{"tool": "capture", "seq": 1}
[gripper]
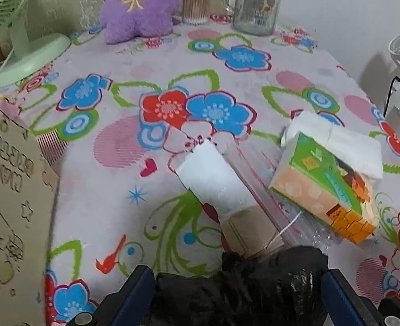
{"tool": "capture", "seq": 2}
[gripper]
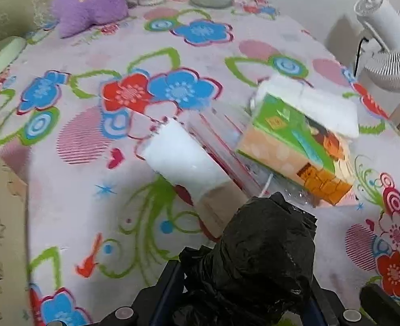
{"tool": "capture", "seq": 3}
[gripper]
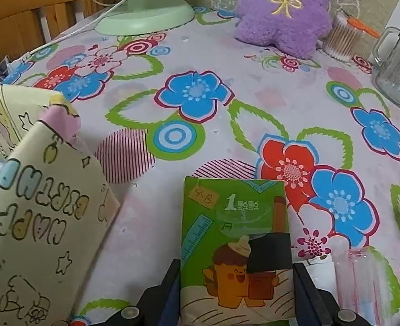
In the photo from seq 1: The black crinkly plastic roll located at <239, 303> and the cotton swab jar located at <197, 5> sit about 47.1 cm from each other.
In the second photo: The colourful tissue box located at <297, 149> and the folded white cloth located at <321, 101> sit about 8.4 cm from each other.
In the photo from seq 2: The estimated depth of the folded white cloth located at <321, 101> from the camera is 18.0 cm.
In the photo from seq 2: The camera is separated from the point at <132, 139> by 19.7 cm.
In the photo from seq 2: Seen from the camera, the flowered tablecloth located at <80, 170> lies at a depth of 18.1 cm.
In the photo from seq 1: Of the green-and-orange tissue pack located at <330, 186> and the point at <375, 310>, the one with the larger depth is the green-and-orange tissue pack located at <330, 186>.
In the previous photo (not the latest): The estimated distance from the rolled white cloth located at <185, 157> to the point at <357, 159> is 15.2 cm.
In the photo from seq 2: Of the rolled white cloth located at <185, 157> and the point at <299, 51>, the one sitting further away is the point at <299, 51>.
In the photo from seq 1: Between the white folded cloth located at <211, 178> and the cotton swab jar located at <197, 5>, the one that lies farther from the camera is the cotton swab jar.
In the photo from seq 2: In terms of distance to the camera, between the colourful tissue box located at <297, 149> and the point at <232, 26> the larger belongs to the point at <232, 26>.
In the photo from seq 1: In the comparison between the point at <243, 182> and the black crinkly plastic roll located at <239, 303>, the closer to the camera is the black crinkly plastic roll located at <239, 303>.
